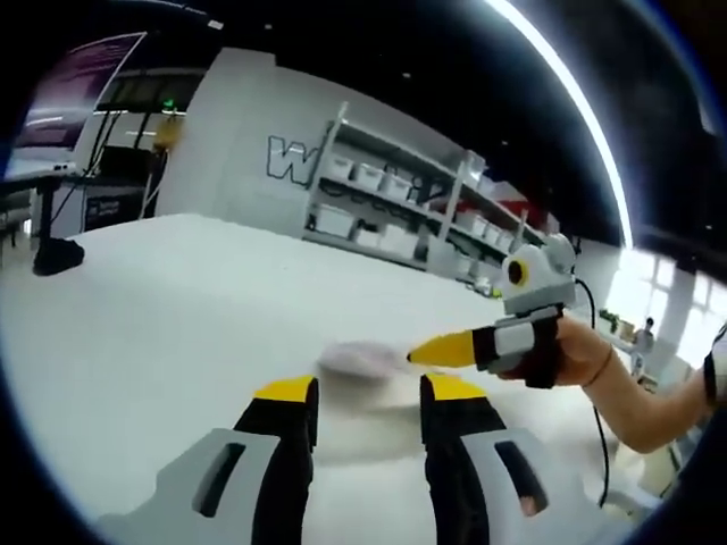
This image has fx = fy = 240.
Tell me if the point at (227, 383) is beyond 9.8 centimeters from the camera.
yes
Is the distance from the camera to the point at (450, 287) greater than the distance to the point at (356, 182)?
no
Please tell me whether the point at (237, 164) or the point at (357, 258) is farther from the camera.
the point at (237, 164)
Say whether the point at (319, 76) sits closer to the lens than the point at (400, 303) does.
no
how far is the point at (450, 287) from the point at (356, 182) in real life
Answer in cm.
173.3 centimeters
how far away is the point at (319, 76) from the point at (227, 383)
Answer in cm.
341.6 centimeters
Measure how far the point at (237, 164) and the point at (357, 258) are from each other. Answer in cm.
214.2 centimeters
